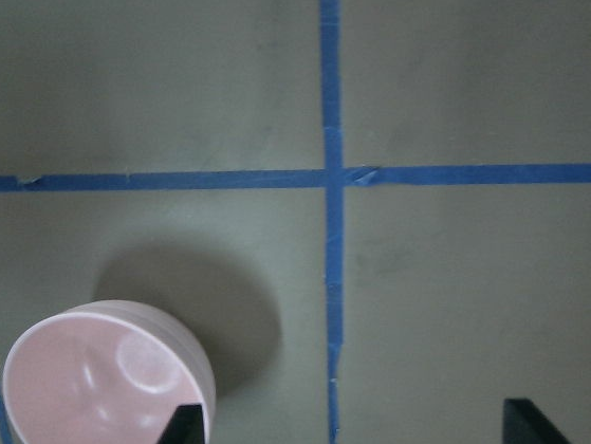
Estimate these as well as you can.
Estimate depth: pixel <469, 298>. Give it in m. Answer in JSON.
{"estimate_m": 0.27}
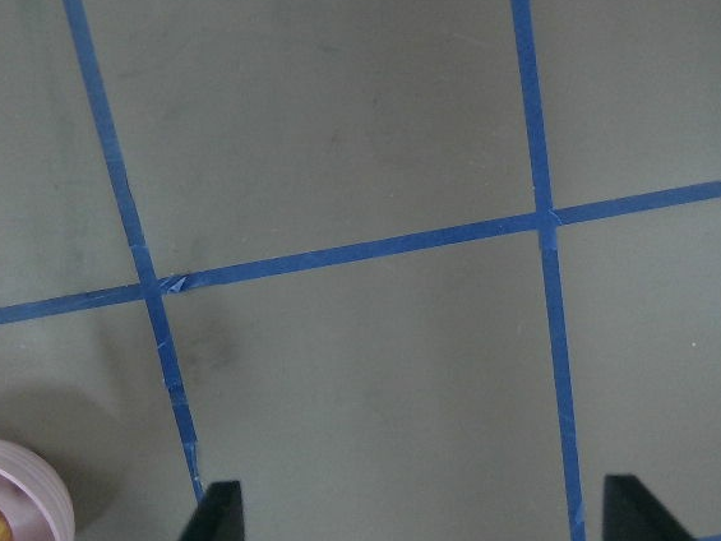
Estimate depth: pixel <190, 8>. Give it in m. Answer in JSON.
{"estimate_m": 0.32}
